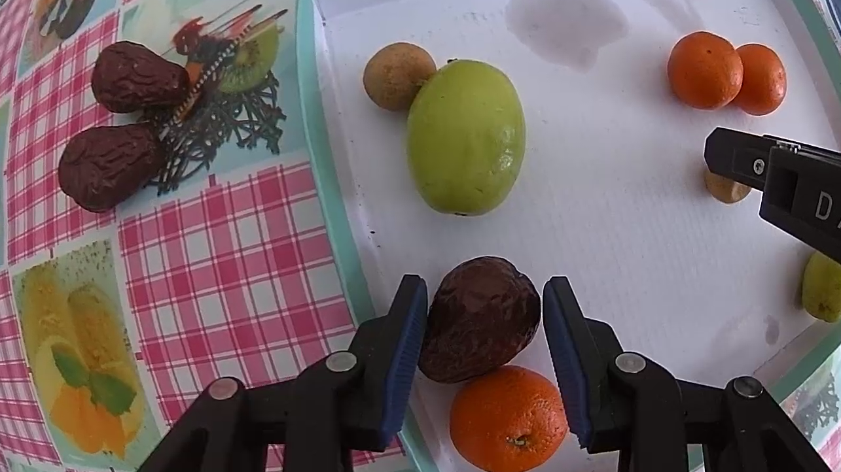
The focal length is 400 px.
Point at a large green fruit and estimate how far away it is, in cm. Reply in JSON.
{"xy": [465, 117], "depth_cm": 11.7}
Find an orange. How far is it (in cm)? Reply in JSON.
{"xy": [508, 423], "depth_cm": 10.3}
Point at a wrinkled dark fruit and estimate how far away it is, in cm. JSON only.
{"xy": [482, 318], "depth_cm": 11.1}
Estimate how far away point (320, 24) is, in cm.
14.7
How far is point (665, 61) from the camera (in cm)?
17.3
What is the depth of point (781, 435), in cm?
4.8
